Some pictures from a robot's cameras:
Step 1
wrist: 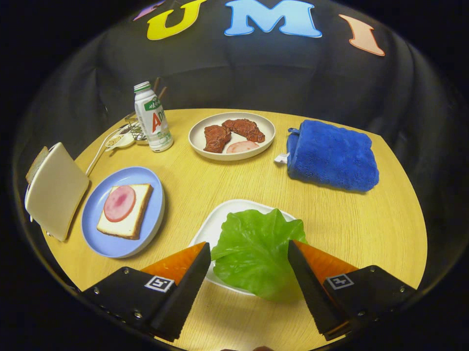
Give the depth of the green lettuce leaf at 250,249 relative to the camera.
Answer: 14.3 cm
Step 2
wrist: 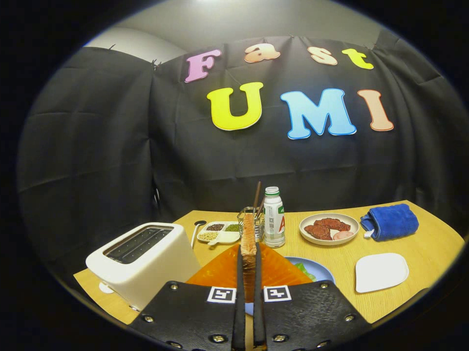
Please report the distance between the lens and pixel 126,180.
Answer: 78.3 cm
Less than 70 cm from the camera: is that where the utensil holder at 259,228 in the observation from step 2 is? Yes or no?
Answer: yes
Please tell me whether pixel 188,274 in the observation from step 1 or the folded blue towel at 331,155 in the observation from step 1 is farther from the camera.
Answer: the folded blue towel at 331,155 in the observation from step 1
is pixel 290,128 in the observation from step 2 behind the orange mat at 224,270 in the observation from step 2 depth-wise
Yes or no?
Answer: yes
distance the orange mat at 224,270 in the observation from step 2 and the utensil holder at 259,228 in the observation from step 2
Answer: 40.2 cm
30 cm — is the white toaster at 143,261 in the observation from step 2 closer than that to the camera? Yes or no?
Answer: yes
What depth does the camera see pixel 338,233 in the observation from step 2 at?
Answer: 39.0 cm
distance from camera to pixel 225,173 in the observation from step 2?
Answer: 82.5 cm
